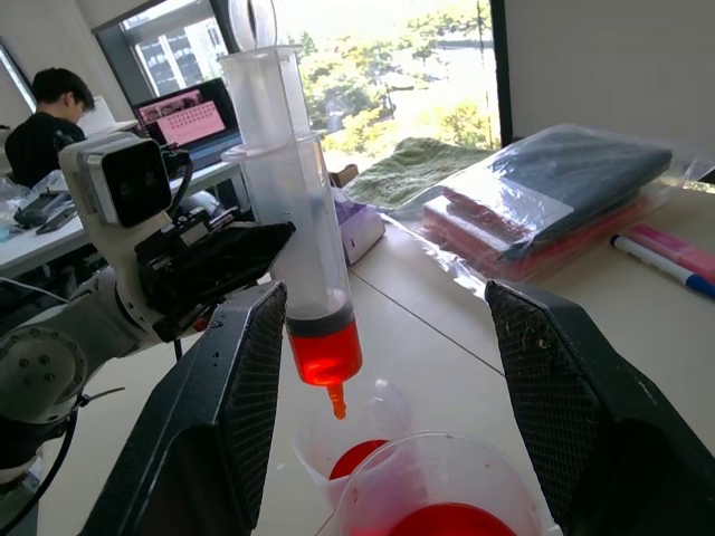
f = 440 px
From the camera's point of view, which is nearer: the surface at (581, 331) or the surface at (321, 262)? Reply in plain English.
The surface at (581, 331) is in front.

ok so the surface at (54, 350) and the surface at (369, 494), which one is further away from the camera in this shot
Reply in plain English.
The surface at (54, 350) is further away.

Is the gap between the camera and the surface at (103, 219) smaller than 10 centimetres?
Nope.

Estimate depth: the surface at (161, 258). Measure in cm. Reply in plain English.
Roughly 23.1 centimetres.

